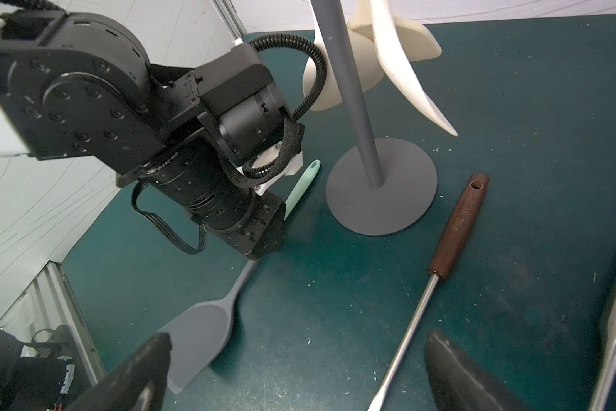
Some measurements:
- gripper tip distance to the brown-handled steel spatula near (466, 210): 253 mm
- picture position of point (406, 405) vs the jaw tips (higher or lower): lower
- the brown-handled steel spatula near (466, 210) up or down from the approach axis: down
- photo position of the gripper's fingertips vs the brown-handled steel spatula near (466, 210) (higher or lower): lower
